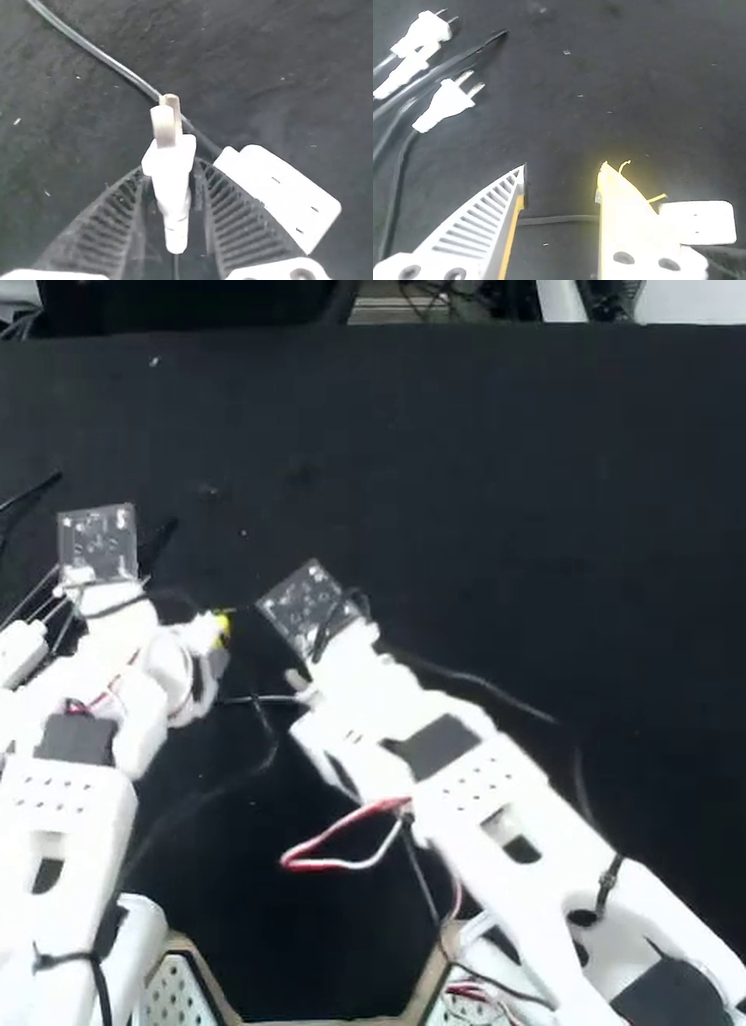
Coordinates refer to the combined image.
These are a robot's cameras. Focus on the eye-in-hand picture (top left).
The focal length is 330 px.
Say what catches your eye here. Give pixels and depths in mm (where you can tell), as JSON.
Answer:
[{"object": "white outlet socket", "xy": [284, 194], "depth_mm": 146}, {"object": "white two-prong plug", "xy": [169, 171], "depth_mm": 115}, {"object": "thin black cable", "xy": [84, 46]}]

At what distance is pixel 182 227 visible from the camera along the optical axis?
125 mm

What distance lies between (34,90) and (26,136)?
0.076ft

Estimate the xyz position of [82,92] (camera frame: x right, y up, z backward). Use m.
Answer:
(-0.052, 0.024, -0.168)

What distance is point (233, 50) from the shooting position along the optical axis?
0.168m

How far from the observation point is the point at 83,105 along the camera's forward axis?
167 mm

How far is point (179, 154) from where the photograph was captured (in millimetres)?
117

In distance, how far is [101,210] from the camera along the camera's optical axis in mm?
100

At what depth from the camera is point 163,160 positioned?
11.6 centimetres

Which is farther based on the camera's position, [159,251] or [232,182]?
[159,251]

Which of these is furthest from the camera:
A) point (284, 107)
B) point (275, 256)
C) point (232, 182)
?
point (284, 107)

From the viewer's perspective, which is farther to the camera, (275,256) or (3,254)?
(3,254)

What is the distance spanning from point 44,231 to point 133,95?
0.255 ft

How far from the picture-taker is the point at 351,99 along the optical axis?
167mm

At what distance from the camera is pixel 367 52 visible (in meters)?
0.168

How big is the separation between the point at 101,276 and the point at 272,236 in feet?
0.145

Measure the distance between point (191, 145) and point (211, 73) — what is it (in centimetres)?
5.8

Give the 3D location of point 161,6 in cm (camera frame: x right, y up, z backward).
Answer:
(-1.3, 6.8, -16.9)
